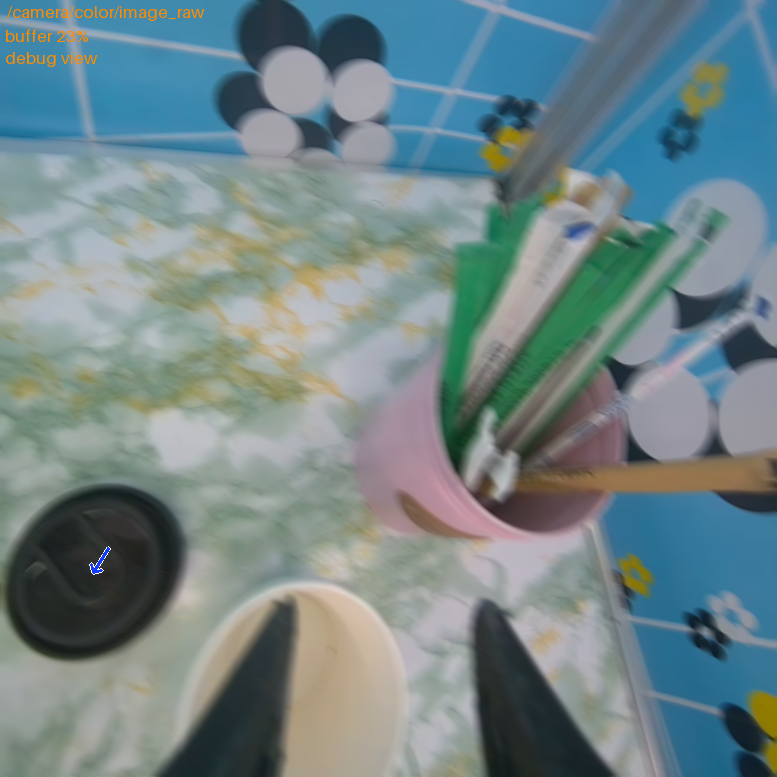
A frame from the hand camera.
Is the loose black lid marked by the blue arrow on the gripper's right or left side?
Left
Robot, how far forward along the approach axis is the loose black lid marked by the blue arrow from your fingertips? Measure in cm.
About 11.0 centimeters
